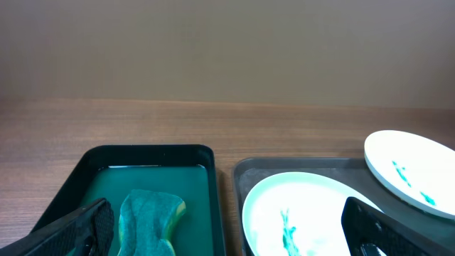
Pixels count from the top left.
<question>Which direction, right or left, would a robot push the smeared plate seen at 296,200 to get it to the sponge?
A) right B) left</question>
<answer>B</answer>
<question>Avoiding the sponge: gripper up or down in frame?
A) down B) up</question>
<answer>B</answer>
